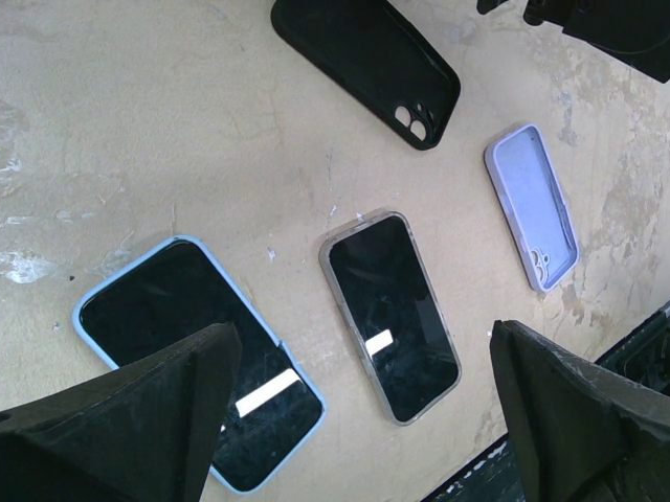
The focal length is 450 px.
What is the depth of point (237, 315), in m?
0.264
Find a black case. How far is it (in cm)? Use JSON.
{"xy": [356, 39], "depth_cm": 32.0}
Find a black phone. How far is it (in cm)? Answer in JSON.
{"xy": [372, 266], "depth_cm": 32.1}
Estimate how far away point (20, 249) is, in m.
0.217
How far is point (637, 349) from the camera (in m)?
0.531
